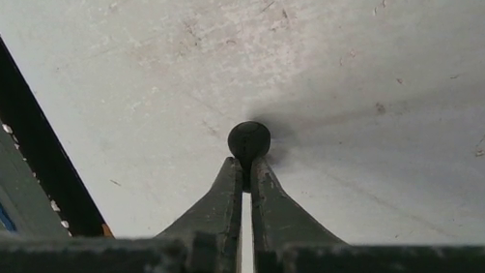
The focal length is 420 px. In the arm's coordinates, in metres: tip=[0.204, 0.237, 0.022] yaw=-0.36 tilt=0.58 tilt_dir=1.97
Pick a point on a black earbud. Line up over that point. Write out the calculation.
Black earbud: pixel (249, 139)
Spot straight below the gripper: (265, 143)
Offset right in the picture ≈ -0.001 m
Offset up in the picture ≈ 0.006 m
Picture right, in the arm's axes = (cos(yaw), sin(yaw)) = (cos(-0.36), sin(-0.36)) = (0.936, -0.352)
Picture up, in the arm's axes = (-sin(yaw), cos(yaw)) = (0.352, 0.936)
Move = offset right × picture right + offset up × picture up = -0.001 × (0.936, -0.352) + 0.006 × (0.352, 0.936) = (0.001, 0.006) m
Target = tip + move = (0.204, 0.237) + (0.001, 0.006) = (0.205, 0.243) m
Distance to move = √(0.001² + 0.006²) = 0.006 m
Lined up already (within 0.02 m)? 0.006 < 0.02, so yes
